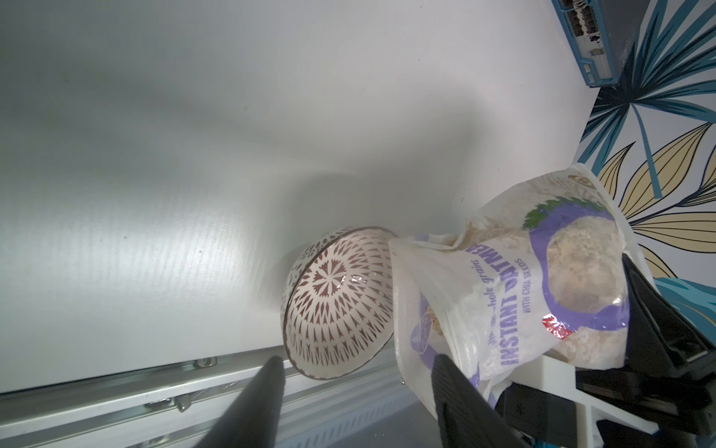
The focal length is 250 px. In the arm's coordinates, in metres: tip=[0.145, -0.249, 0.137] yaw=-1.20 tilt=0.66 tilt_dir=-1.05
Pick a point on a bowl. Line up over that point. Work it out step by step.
Bowl: pixel (336, 304)
Where the gripper would land: (256, 244)
Error right in the image ≈ 0.056 m
Error up in the image ≈ -0.066 m
Image right, in the arm's axes = (cos(yaw), sin(yaw)) = (cos(-1.20), sin(-1.20)) = (0.362, -0.932)
Image up, in the arm's axes = (-sin(yaw), cos(yaw)) = (0.932, 0.362)
Move = error right × image right + error up × image up = 0.056 × (0.362, -0.932) + (-0.066) × (0.932, 0.362) = (-0.041, -0.076) m
Target = tip + move = (0.145, -0.249) + (-0.041, -0.076) = (0.104, -0.325) m
Distance to move = √((-0.041)² + (-0.076)²) = 0.086 m
Lined up before moving (within 0.02 m)? 0.086 ≥ 0.02, so no
